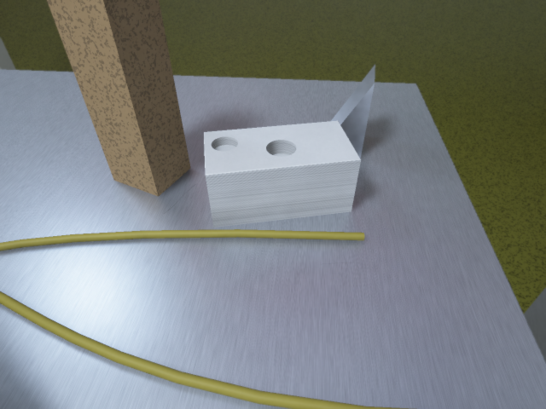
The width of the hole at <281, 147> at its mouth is 2.2 cm.
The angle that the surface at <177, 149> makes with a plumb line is 0°.
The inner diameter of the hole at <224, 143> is 2.0 cm.
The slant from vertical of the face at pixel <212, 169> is 89°.
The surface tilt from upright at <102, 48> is 0°.
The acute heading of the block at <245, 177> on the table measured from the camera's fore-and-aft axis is 81°.
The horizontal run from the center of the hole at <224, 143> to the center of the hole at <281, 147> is 4.2 cm.
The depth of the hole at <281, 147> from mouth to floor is 1.2 cm.
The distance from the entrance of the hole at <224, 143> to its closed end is 0.7 cm.
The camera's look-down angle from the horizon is 42°.
